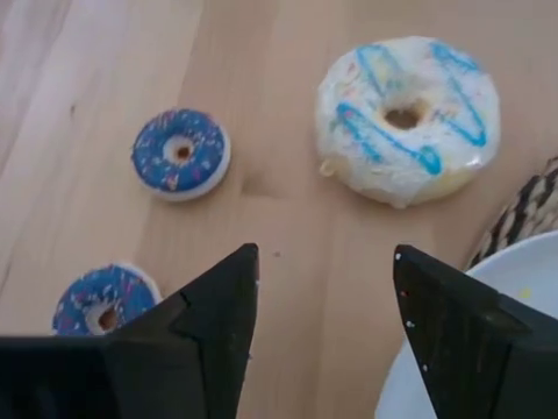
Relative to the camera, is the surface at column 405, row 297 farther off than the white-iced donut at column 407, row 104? No.
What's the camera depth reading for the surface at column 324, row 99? About 0.171 metres from the camera.
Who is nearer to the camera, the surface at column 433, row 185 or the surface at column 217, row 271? The surface at column 217, row 271 is the nearer one.
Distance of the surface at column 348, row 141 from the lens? It's 0.160 metres away.
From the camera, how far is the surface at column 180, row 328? The depth is 0.061 metres.
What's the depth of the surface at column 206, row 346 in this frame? It's about 0.066 metres away.
